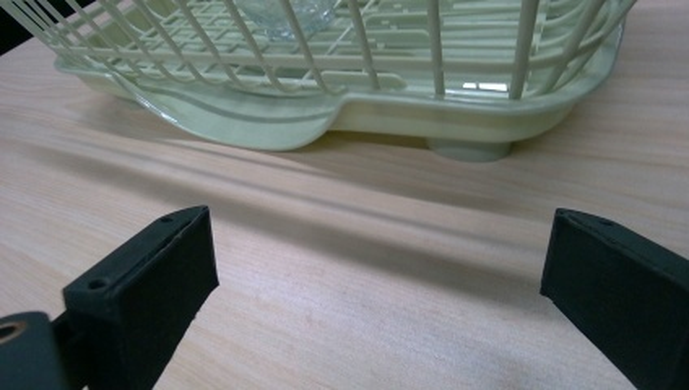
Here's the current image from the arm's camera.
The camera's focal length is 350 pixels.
Give me the depth of point 398,103. Round it.
0.16 meters.
how far is point 43,197 from point 572,317 in real life
Round it.
0.33 meters.
Check: point 103,179 nearer than 0.35 meters to camera? Reply YES or NO.
YES.
camera to point 553,182 longer than camera to point 155,288? Reply YES or NO.
YES.
Which one is more distant from the lens: point 127,366 or point 43,197?
Point 43,197.
does point 572,317 exceed 0.13 meters in distance from the camera
Reply YES or NO.
NO.
How long would a straight line from point 127,366 to point 398,103 be? Round it.
0.13 meters.
